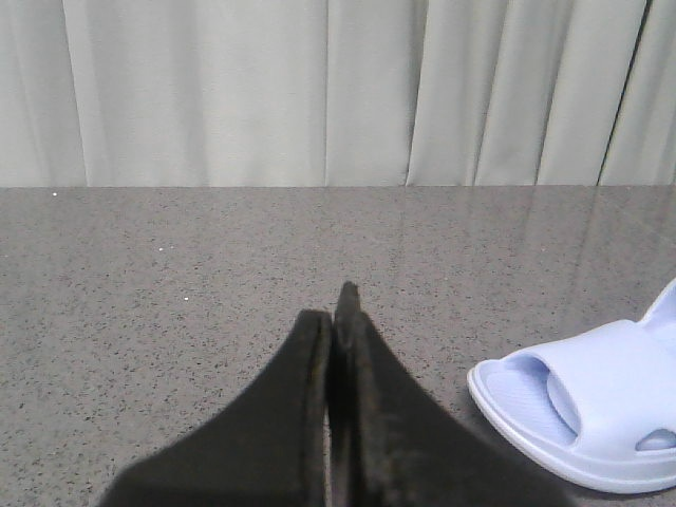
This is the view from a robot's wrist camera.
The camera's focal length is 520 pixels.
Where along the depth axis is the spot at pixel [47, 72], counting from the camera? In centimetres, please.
62.8 centimetres.
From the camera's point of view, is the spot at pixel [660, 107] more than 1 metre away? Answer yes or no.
No.
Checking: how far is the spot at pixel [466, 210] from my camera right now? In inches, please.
26.3 inches.
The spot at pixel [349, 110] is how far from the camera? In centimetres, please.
67.8 centimetres.
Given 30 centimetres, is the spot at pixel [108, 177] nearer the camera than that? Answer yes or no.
No.
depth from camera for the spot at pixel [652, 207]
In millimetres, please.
698 millimetres.
